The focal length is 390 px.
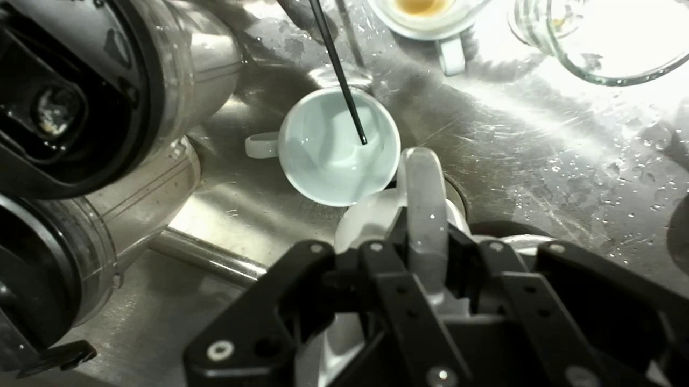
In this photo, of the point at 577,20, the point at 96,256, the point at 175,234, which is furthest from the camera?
the point at 175,234

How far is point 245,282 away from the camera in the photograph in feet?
1.28

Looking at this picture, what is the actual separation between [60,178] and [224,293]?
24.3 centimetres

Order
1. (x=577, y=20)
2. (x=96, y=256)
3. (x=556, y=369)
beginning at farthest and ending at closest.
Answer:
(x=577, y=20)
(x=96, y=256)
(x=556, y=369)

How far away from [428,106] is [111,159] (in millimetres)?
251

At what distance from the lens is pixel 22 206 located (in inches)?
6.81

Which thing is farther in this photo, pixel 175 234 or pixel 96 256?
pixel 175 234

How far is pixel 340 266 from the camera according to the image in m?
0.13

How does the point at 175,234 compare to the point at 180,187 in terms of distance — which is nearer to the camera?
the point at 180,187

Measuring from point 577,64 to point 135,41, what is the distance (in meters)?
0.21

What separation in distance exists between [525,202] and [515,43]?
139 millimetres

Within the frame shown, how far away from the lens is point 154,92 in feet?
0.48

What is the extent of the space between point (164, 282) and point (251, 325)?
1.001 feet

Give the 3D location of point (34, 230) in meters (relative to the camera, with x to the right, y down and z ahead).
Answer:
(-0.138, 0.016, 0.174)

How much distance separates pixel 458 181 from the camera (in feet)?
1.18

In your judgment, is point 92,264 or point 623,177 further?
point 623,177

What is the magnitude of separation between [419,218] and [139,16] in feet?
0.41

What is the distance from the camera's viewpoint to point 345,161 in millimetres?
340

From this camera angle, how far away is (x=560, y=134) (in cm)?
33.4

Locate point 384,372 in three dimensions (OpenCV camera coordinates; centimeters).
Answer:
(0.8, 3.7, 8.1)

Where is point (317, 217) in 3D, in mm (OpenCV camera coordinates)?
(-29, 22, 380)

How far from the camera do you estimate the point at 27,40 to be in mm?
133

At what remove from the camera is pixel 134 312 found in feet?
1.04
